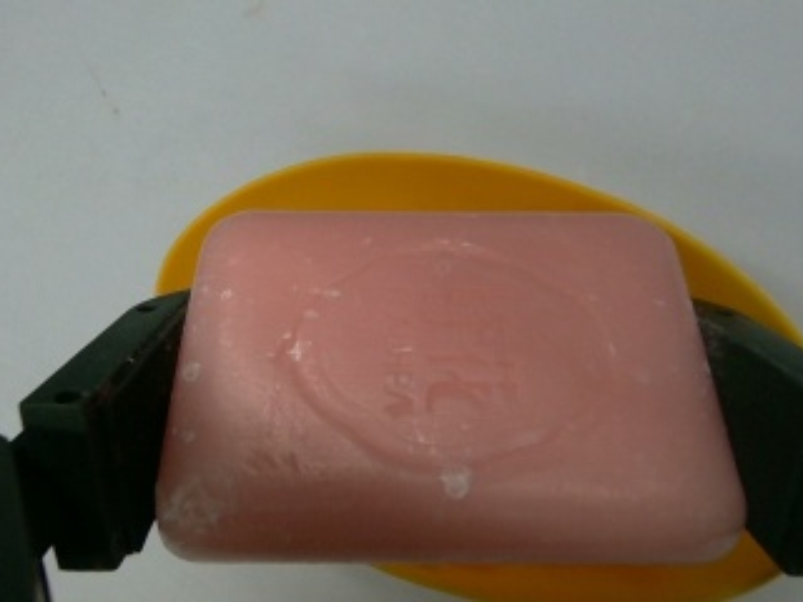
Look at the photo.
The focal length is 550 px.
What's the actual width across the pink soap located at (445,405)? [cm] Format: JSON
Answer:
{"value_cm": 5.0}
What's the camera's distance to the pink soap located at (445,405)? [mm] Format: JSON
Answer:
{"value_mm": 72}
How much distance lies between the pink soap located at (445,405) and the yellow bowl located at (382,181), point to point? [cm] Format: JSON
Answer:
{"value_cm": 6.1}
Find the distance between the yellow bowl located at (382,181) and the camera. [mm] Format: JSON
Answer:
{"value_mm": 118}
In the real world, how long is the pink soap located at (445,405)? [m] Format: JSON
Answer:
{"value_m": 0.074}
